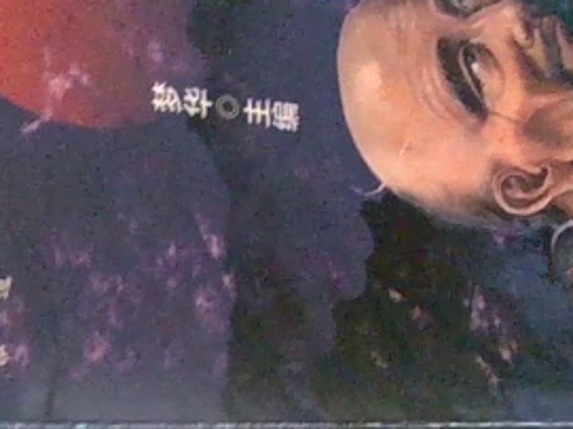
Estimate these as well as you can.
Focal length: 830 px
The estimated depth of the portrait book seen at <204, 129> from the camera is 11 cm.
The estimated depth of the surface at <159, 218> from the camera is 10 cm.
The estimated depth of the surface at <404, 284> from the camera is 12 cm.
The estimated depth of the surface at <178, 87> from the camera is 11 cm.
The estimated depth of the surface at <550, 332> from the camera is 13 cm.
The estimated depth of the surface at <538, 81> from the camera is 14 cm.
